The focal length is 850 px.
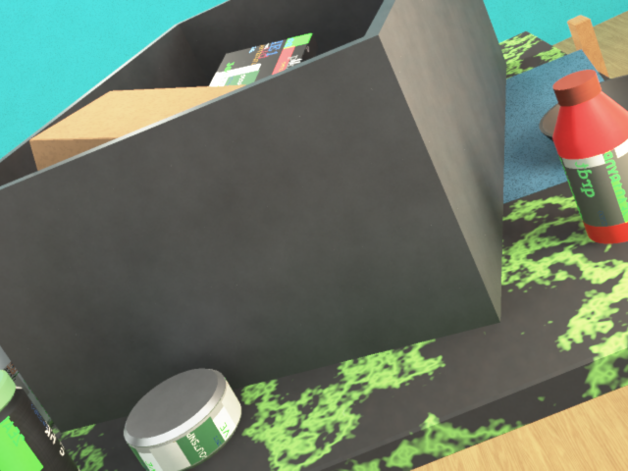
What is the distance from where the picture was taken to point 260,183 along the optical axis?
1.911 ft

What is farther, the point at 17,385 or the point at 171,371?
the point at 17,385

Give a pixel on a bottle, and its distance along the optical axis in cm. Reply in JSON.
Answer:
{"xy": [602, 162], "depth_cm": 59.3}

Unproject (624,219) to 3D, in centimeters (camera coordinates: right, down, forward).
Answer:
(22.2, -1.2, 61.0)

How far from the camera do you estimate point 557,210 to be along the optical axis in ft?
2.306

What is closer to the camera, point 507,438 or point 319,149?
point 319,149

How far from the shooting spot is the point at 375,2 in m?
1.095

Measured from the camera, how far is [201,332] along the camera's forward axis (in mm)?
656

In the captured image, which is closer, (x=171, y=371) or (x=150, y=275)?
(x=150, y=275)

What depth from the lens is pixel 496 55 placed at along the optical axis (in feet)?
3.383

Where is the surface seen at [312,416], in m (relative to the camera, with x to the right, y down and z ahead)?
(-0.001, 0.127, 0.595)

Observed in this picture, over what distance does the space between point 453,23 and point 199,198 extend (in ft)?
1.127

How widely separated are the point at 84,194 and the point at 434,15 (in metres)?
0.327

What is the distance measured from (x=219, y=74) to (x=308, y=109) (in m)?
0.457

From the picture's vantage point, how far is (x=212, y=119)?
0.566 metres

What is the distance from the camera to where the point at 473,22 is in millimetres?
932

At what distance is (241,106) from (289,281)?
13.6cm

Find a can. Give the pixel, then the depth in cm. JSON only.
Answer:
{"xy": [183, 421], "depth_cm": 59.5}

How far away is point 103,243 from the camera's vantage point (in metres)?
0.634
